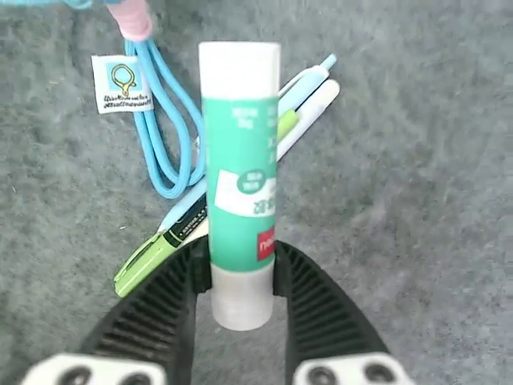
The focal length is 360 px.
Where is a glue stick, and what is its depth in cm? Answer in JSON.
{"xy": [239, 71], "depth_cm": 9.3}
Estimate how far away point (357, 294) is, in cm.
23.0
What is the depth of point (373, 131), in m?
0.224
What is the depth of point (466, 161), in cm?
23.2
